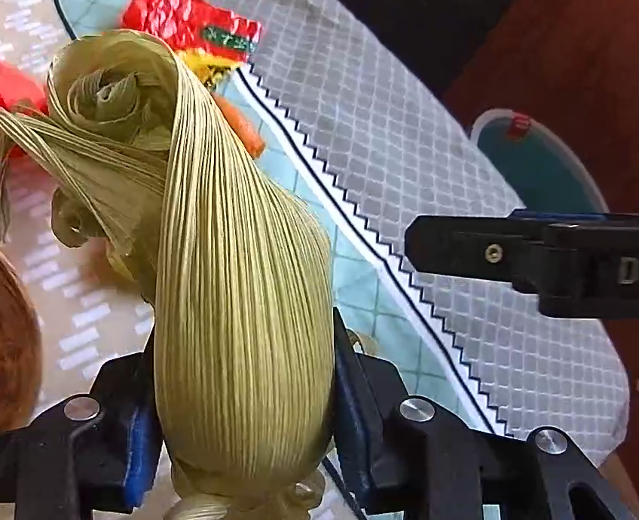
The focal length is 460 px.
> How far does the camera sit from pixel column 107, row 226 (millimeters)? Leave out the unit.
91
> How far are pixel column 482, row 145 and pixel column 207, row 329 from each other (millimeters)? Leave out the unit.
475
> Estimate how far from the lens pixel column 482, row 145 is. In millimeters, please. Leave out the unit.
487
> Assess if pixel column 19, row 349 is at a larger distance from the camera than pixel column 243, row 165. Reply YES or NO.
YES.
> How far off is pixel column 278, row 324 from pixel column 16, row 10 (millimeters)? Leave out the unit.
284
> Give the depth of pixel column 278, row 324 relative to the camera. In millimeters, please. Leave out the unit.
86
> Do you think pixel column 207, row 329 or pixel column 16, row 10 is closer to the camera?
pixel column 207, row 329
